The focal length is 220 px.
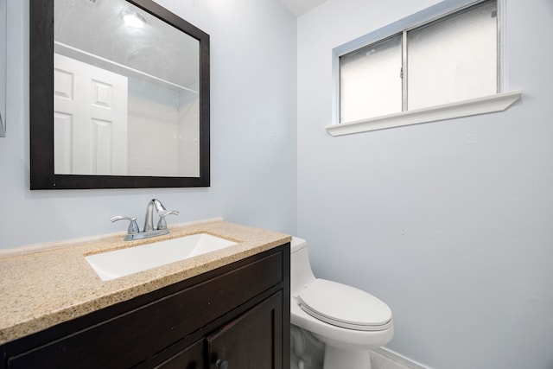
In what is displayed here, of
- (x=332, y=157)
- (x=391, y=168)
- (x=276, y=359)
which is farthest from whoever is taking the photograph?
(x=332, y=157)

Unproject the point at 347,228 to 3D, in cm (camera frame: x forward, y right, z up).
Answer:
(152, 50, -31)

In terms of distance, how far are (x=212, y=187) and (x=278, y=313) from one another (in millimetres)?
703

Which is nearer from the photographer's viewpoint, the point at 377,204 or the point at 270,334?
the point at 270,334

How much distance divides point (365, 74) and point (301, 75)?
1.63ft

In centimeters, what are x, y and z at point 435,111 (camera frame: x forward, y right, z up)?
(118, 87, 40)

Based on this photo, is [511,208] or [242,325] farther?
[511,208]

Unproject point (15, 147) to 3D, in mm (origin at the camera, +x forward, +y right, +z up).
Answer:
(677, -819, 116)

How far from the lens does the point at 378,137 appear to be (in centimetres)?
138

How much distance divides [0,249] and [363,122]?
5.59 ft

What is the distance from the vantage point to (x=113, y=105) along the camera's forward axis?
34.5 inches

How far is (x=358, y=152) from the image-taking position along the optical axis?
1469 mm

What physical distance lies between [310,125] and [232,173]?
777mm

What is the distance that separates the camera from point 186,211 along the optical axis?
1.08 metres

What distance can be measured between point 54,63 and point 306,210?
5.08 feet

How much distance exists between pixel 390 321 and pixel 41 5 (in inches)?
71.6

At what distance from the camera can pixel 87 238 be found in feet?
2.63

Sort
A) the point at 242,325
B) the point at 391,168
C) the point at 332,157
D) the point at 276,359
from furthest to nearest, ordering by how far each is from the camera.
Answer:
1. the point at 332,157
2. the point at 391,168
3. the point at 276,359
4. the point at 242,325

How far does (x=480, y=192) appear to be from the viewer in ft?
3.56

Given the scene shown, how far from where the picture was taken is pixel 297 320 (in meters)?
1.09

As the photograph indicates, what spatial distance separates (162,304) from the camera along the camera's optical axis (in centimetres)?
51

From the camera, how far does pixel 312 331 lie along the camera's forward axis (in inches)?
41.0
